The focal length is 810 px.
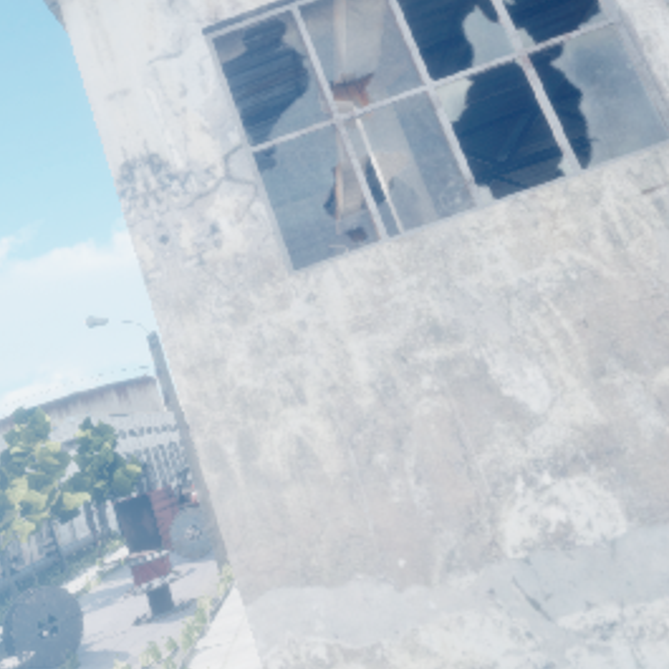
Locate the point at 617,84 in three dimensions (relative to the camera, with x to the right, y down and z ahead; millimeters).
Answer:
(7855, -7229, 23444)

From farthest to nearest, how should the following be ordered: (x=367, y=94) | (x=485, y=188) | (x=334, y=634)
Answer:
(x=485, y=188) > (x=367, y=94) > (x=334, y=634)

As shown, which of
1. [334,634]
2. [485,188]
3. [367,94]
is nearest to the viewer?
[334,634]

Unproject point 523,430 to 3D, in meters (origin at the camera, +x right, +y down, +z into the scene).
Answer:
(1.53, 0.74, 7.27)

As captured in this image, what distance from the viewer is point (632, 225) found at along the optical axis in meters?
7.41

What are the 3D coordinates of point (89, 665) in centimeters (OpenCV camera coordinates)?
(-656, 849, 2185)

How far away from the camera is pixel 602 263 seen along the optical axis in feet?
24.2

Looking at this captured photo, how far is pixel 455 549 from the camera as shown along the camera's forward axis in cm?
719

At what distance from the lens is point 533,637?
23.4 ft

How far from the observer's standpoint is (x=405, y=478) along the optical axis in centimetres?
723

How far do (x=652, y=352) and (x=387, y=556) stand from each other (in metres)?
2.81

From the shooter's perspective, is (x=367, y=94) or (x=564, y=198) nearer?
(x=564, y=198)

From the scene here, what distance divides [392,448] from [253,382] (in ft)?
4.30

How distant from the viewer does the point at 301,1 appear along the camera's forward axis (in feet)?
25.4

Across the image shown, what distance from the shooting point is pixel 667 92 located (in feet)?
24.7

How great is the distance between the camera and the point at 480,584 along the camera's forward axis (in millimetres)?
7168

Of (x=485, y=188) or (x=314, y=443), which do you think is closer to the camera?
(x=314, y=443)

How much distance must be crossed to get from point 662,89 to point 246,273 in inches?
163

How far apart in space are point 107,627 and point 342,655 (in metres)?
22.0

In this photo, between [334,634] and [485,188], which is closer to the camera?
[334,634]

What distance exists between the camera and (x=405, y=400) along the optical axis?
7282 millimetres

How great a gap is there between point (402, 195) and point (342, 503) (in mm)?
4959

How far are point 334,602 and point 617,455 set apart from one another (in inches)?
103
